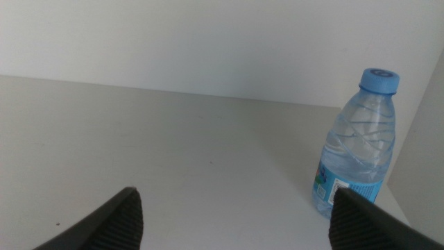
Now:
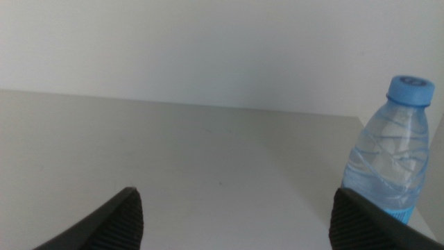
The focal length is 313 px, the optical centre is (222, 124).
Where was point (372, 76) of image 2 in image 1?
[353, 69]
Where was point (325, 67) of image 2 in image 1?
[311, 60]
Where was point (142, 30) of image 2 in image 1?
[139, 22]
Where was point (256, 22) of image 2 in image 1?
[247, 17]
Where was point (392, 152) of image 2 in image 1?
[362, 133]
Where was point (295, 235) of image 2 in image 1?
[279, 208]
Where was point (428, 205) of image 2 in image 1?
[403, 189]
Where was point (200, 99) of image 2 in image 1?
[193, 89]
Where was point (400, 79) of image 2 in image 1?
[371, 71]
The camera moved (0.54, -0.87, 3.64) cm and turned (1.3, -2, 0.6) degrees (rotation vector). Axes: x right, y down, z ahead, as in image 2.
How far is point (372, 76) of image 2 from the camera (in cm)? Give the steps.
In image 1: (353, 69)
Lens distortion: small
Corrected for the turn = (353, 69) rotated by (-1.3, 2, -0.6) degrees = (365, 74)
Disparity in x = 365 - 372 = -7 px, too small to triangulate
Depth ≈ 53.6 cm
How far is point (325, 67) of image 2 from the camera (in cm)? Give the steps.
In image 1: (311, 60)
Lens distortion: small
Corrected for the turn = (311, 60) rotated by (-1.3, 2, -0.6) degrees = (322, 66)
Disparity in x = 322 - 325 = -3 px, too small to triangulate
Depth ≈ 53.3 cm
